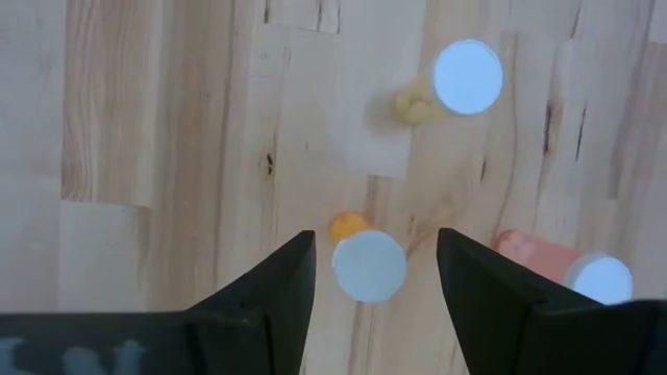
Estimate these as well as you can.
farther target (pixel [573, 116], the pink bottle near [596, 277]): Pixel [573, 116]
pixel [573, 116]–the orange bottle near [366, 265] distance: 16 centimetres
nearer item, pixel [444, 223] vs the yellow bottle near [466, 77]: The yellow bottle near [466, 77]
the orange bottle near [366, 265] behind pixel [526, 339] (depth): 6 centimetres
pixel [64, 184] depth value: 17 centimetres
